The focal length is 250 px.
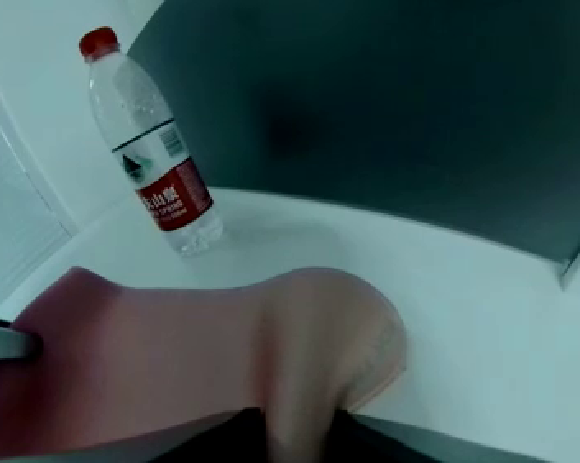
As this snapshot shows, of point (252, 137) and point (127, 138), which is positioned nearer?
point (127, 138)

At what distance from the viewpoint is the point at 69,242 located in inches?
20.04

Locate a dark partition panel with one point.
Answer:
(505, 74)

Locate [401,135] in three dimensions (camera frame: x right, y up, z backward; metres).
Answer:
(0.074, 0.068, -0.160)

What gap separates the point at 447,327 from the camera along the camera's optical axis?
115mm

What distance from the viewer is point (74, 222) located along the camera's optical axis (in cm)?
55.4

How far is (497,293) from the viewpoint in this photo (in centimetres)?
12.2

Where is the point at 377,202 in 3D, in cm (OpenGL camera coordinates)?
(7.5, 2.6, -21.0)

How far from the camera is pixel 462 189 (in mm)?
150

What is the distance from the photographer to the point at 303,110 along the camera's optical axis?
203mm

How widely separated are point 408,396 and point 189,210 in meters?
0.230

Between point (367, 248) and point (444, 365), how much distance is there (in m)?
0.102

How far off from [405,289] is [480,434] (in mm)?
93

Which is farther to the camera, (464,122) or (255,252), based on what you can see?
(255,252)

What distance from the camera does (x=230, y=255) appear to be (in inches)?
9.00

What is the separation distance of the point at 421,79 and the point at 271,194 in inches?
8.24

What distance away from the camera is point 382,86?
149 millimetres

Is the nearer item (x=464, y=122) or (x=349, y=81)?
(x=464, y=122)
